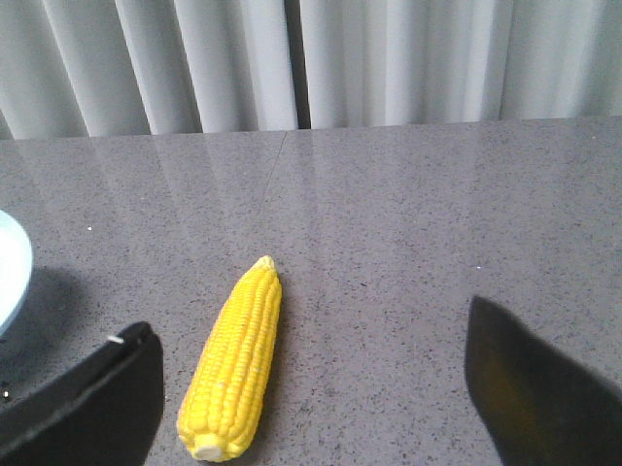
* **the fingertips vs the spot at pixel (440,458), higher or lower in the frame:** higher
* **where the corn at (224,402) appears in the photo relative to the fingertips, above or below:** below
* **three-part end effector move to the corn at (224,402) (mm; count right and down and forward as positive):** [-54, +132, +134]
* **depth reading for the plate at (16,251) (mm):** 386
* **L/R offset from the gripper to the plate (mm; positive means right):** -238
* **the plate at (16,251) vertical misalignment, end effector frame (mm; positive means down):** +87
